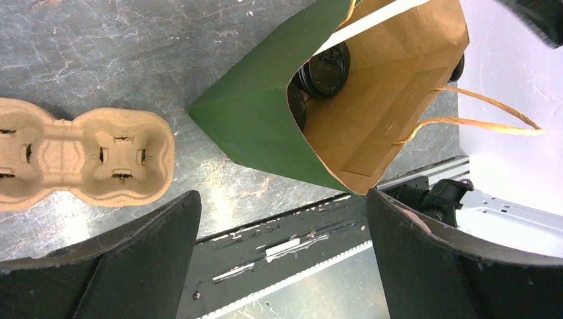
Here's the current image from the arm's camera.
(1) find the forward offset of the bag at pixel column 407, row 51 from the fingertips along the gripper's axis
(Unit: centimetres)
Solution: about 23.8 cm
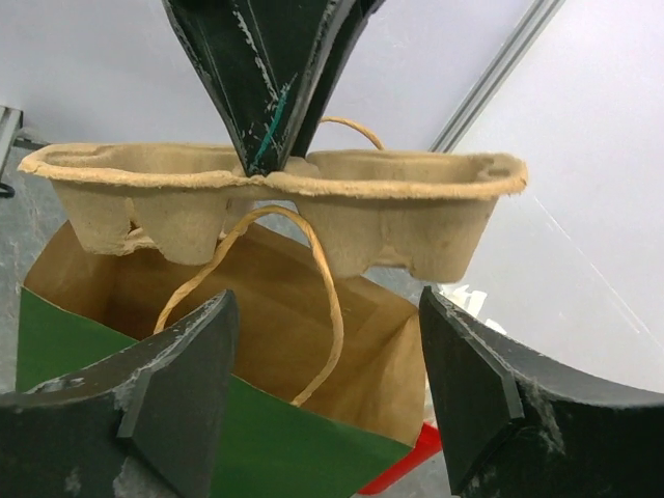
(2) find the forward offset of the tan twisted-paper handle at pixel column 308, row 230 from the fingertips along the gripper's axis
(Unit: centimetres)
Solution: about 3.5 cm
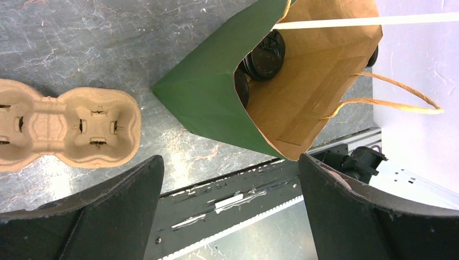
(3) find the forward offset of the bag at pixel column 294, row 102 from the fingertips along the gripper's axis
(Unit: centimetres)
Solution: about 14.7 cm
